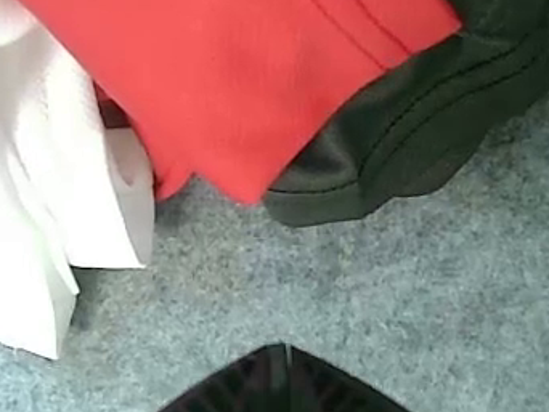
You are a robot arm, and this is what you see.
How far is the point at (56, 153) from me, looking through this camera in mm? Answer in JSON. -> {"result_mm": 158}
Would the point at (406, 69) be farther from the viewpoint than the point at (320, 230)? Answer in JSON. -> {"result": false}
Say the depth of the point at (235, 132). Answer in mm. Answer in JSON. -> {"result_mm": 140}
